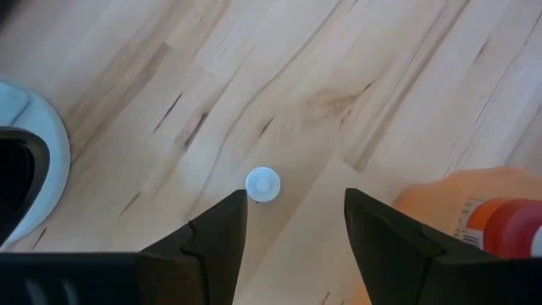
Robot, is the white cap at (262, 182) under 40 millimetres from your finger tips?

No.

